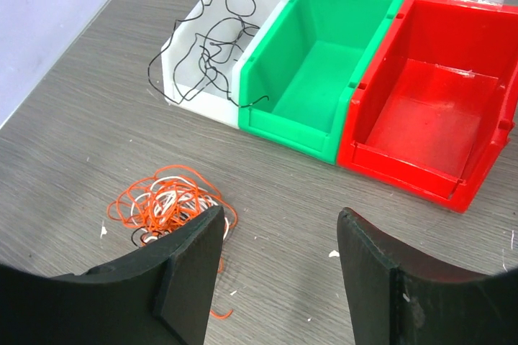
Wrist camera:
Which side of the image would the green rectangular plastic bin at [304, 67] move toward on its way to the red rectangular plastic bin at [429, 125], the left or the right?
right
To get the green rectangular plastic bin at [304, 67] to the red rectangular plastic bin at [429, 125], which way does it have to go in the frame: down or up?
down
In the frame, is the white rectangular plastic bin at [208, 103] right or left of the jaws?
left
